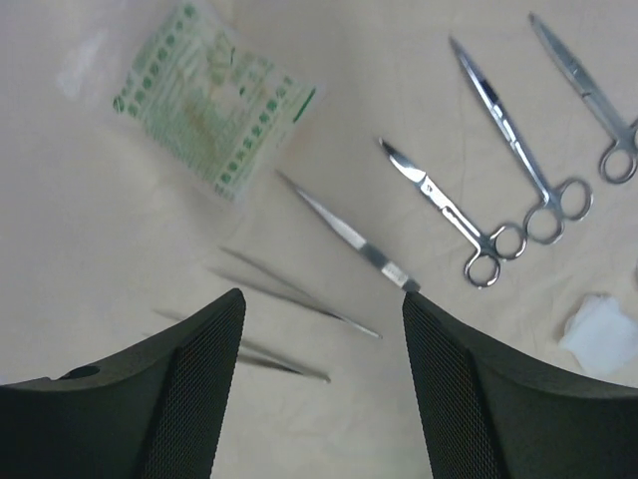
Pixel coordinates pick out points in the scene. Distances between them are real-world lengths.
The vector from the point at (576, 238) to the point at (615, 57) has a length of 0.122 meters.
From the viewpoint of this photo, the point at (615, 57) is 0.251 meters away.
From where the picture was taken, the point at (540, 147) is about 0.261 meters away.
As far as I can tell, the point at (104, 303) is 0.246 meters from the camera.
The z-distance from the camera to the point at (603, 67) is 0.252 meters.
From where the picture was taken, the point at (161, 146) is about 0.209 meters away.
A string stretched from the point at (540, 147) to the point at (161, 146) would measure 0.240 meters.
